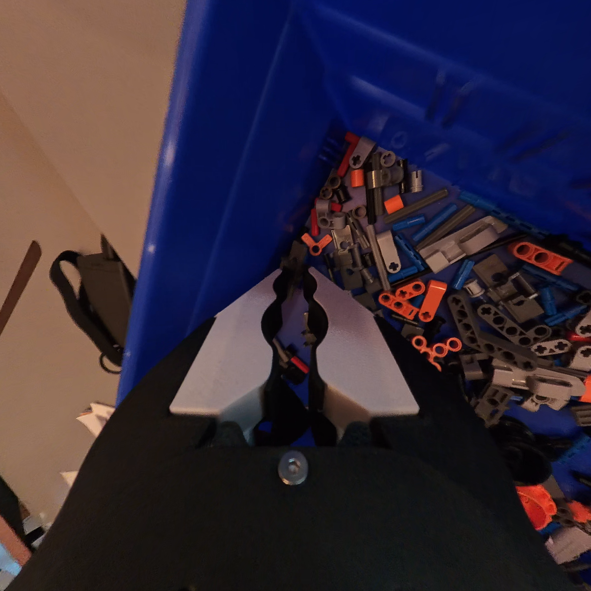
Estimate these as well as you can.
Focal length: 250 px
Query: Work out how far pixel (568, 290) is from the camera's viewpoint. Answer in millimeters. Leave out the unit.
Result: 116
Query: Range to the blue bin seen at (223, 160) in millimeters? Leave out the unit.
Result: 74
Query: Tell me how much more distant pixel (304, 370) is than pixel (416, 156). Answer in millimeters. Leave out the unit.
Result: 71
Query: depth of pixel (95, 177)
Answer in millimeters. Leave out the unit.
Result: 210
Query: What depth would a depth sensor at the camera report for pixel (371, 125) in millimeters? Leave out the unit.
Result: 108
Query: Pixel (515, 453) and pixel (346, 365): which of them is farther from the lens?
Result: pixel (515, 453)
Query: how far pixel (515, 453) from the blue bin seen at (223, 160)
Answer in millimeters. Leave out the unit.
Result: 205
